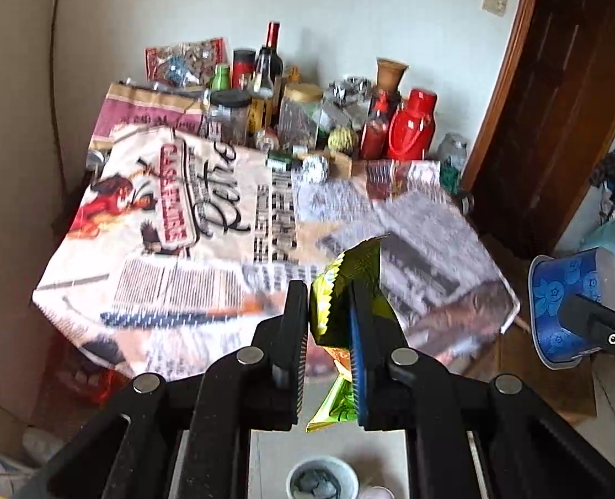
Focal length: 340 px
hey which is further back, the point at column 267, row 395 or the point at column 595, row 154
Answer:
The point at column 595, row 154
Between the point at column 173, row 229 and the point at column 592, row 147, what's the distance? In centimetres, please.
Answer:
184.0 cm
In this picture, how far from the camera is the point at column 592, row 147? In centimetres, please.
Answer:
120.8 cm
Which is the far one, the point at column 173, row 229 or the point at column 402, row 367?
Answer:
The point at column 173, row 229
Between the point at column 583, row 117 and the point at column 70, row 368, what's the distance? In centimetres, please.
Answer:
240.4 cm
